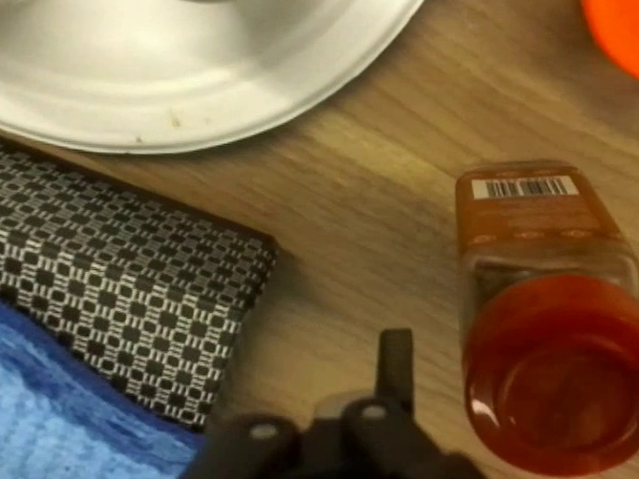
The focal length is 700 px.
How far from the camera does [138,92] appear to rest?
225mm

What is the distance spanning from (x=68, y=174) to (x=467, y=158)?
0.423 feet

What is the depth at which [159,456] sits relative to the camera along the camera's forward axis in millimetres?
199

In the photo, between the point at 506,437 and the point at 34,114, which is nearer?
the point at 506,437

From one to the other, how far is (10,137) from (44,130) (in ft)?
0.088

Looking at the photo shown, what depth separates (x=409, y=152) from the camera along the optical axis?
235 millimetres

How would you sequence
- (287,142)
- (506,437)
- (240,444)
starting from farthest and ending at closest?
(287,142) → (506,437) → (240,444)

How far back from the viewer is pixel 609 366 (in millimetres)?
136

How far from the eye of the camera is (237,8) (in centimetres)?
22.1

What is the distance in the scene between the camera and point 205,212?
0.253m

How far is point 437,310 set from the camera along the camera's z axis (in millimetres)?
256

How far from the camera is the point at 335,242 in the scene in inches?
9.91

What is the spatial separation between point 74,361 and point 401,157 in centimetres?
11.8

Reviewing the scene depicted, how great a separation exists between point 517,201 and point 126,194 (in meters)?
0.126

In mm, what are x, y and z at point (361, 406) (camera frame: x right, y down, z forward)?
(7, 30, 123)

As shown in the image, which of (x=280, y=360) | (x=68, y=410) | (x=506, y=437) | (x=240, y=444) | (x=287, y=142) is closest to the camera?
(x=240, y=444)

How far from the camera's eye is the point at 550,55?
216 mm

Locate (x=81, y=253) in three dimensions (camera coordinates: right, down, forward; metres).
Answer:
(-0.064, 0.004, 0.199)

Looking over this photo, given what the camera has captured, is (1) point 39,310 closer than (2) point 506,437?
No

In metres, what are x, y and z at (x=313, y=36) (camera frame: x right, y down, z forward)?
(-0.001, -0.059, 0.209)

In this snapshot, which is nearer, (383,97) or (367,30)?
(367,30)

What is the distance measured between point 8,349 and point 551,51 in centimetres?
17.8

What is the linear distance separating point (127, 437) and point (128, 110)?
0.098 metres
